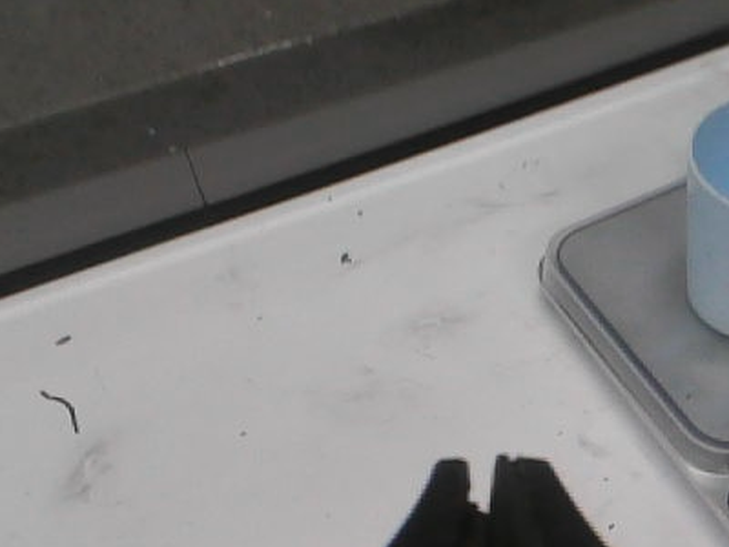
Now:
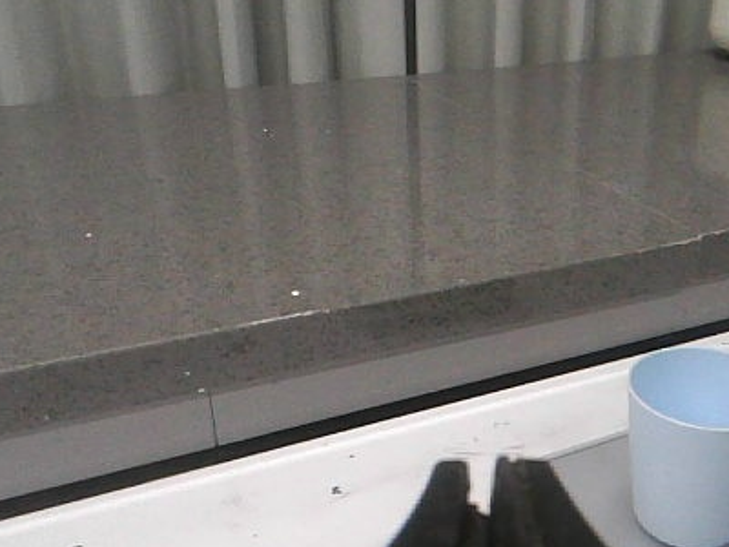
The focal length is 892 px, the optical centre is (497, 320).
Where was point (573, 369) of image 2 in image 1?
[619, 80]
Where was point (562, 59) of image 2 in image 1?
out of view
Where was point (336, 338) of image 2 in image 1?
[324, 73]
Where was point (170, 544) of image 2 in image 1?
[166, 329]
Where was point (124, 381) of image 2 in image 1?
[77, 148]
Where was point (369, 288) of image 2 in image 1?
[359, 4]
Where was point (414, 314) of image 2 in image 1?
[418, 35]
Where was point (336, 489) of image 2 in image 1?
[345, 257]
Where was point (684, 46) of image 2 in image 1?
out of view
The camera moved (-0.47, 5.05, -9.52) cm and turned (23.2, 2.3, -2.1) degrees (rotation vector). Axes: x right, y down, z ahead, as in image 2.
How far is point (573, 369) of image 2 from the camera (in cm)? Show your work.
In image 1: (619, 80)
Lens distortion: small
Corrected for the turn = (619, 80) rotated by (-23.2, -2.3, 2.1) degrees = (582, 452)
Shift in y = 452 - 369 = 83 px
Pixels from centre = 452 - 320 = 132 px
Depth = (focal length * move down - pixels from centre * move ahead) / shift = (892 * 5.05 - 132 * (-9.52)) / 83 = (4504.6 - (-1256.64)) / 83 = 5761.24 / 83 = 69.4 cm
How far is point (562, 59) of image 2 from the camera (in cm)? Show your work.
In image 1: out of view, so can't triangulate
Depth by eye ~ 131.0 cm
